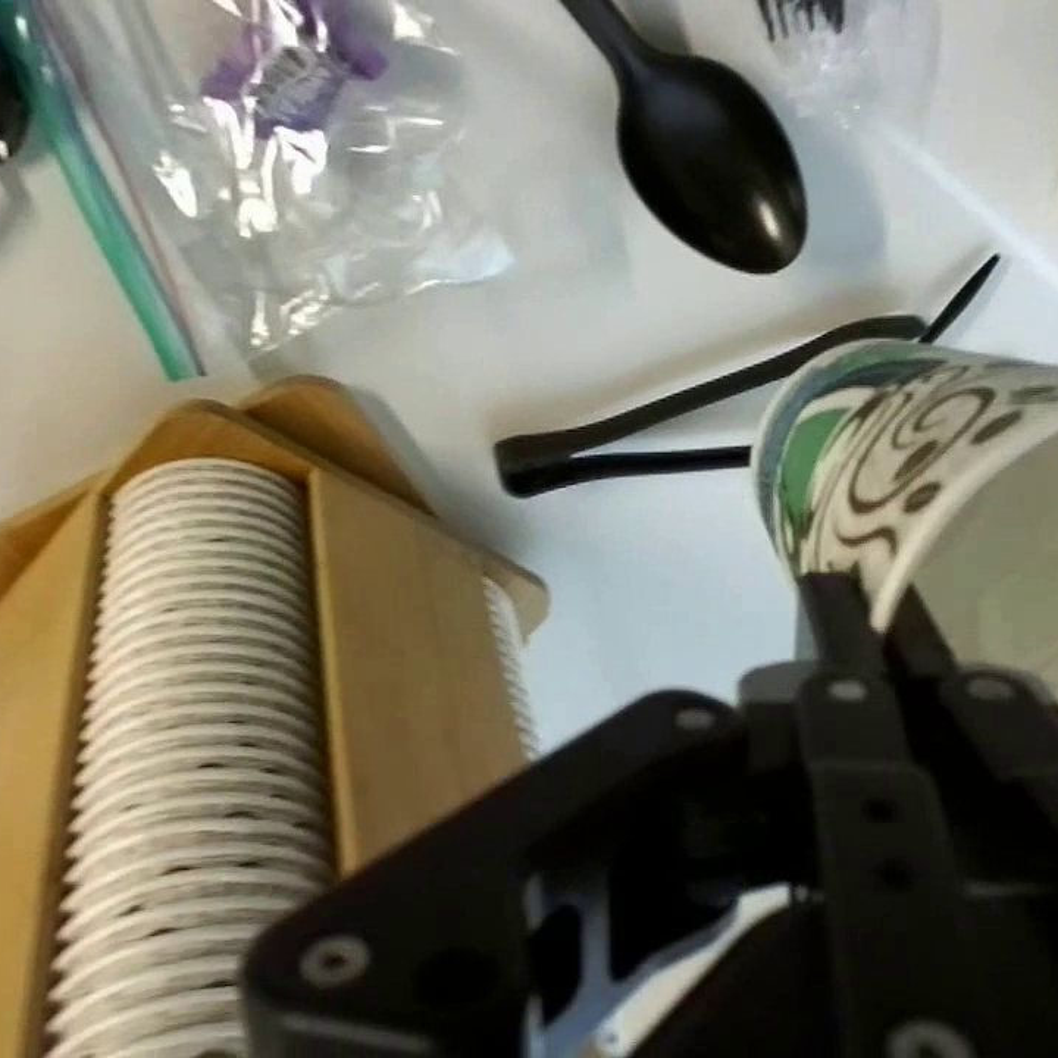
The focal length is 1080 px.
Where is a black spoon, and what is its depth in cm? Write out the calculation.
Pixel: (710, 163)
Edge pixels: (620, 154), (763, 101)
Apparent size = sqrt((763 - 620)**2 + (154 - 101)**2) = 153 px
Actual size ~ 6.2 cm
Distance = focal length * actual size / apparent size = 1080 * 6.2 / 153 = 43.8 cm
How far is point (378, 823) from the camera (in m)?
0.36
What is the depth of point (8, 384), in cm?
45.2
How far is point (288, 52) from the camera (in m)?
0.38
